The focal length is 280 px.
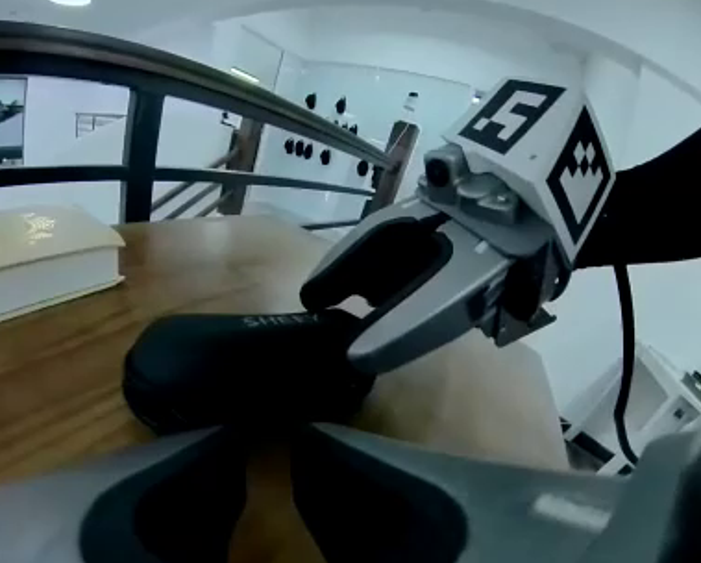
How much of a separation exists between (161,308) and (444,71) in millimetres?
4089

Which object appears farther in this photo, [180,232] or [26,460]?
[180,232]

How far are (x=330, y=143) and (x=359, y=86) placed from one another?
3258 mm

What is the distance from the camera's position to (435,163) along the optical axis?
17.0 cm

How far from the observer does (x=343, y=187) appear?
1297 millimetres

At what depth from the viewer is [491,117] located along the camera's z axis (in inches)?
6.06

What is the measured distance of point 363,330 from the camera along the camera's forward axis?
0.457 ft

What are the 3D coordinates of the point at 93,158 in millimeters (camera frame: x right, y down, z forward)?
(-1857, -985, 1422)

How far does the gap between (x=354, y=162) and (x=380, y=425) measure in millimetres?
3958

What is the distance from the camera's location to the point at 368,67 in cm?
332.7

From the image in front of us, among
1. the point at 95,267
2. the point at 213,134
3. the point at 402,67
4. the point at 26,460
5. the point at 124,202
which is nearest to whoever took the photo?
the point at 26,460

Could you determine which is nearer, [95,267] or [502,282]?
[502,282]

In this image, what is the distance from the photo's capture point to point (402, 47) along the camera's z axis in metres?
3.073

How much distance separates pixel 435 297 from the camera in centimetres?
13.6

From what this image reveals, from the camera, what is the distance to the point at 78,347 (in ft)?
0.416

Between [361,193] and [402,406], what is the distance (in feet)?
4.584

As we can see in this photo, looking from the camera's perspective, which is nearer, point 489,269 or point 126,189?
point 489,269

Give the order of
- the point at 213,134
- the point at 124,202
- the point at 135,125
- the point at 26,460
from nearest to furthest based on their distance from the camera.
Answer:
1. the point at 26,460
2. the point at 135,125
3. the point at 124,202
4. the point at 213,134

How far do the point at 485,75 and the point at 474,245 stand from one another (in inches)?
157.25

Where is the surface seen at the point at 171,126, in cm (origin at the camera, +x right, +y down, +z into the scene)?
(-143.3, -135.8, 186.0)

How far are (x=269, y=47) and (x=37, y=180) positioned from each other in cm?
409.6

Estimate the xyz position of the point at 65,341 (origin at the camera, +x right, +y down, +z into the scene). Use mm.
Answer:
(-190, 42, 124)

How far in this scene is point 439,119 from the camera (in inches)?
130.12
